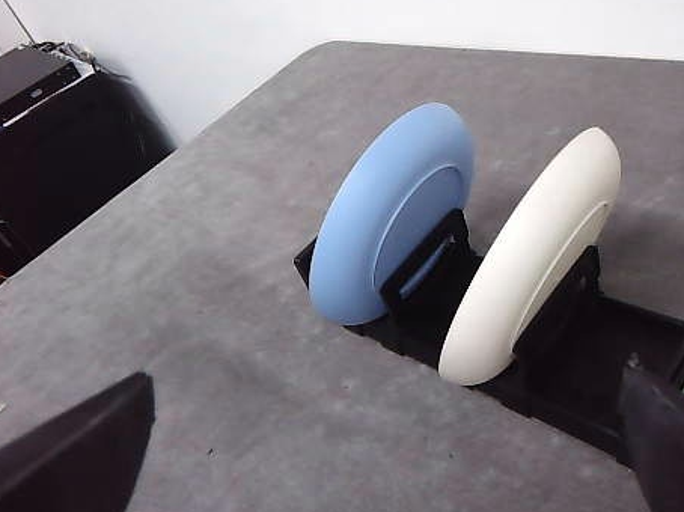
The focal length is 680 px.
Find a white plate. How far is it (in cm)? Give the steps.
Location: (558, 220)
Endpoints: (446, 379), (613, 142)
Size in pixels = sqrt((613 - 446)^2 + (379 - 142)^2) = 290 px
Physical size ≈ 17.9 cm
Depth = focal length * physical size / size in pixels = 680 * 17.9 / 290 = 42.0 cm
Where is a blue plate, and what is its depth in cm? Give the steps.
Location: (410, 178)
Endpoints: (317, 309), (459, 118)
Size in pixels = sqrt((459 - 317)^2 + (309 - 118)^2) = 238 px
Physical size ≈ 18.3 cm
Depth = focal length * physical size / size in pixels = 680 * 18.3 / 238 = 52.3 cm
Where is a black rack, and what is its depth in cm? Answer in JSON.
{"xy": [574, 351], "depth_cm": 51.5}
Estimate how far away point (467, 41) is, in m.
0.957
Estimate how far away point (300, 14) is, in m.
1.149
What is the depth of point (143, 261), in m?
0.813
